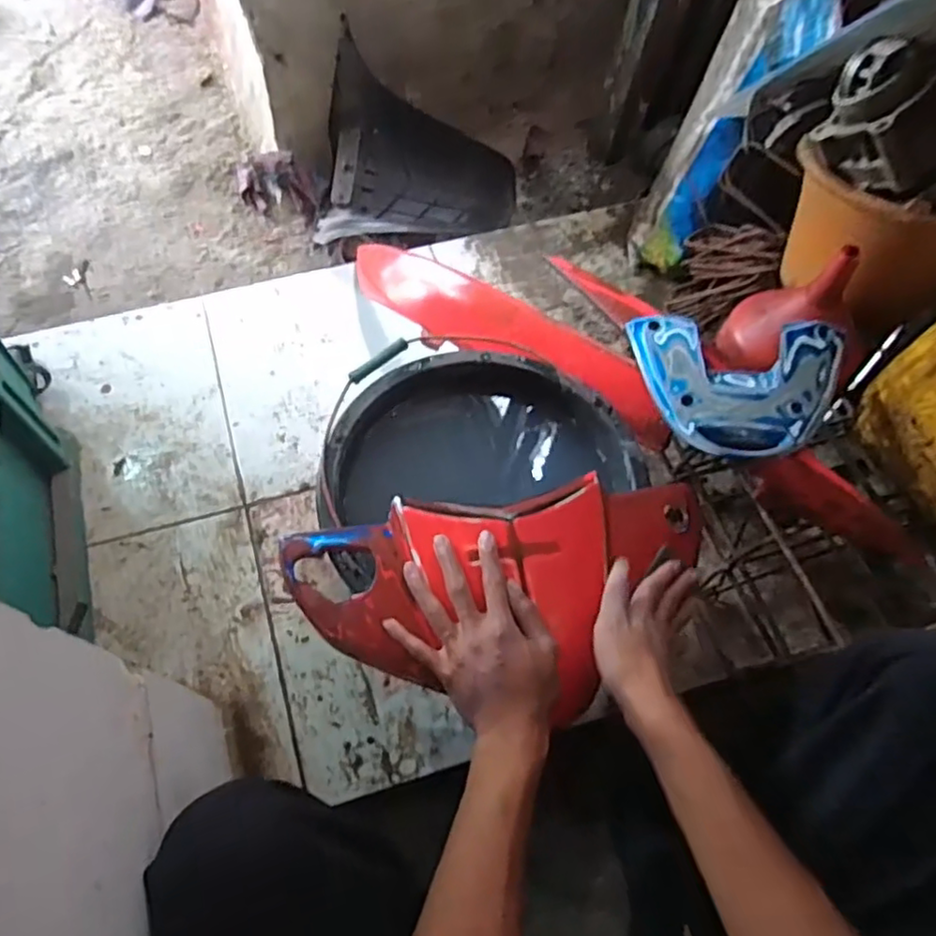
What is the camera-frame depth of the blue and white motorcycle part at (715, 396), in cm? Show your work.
Edges: (630, 346), (845, 354)
Physical size across the view ≈ 22.2 cm
Size in the image = √((845 − 630)² + (354 − 346)²) = 215 px
Focal length ≈ 640 px
Distance = focal length × physical size ÷ size in the image = 640 × 22.2 ÷ 215 = 66.1 cm
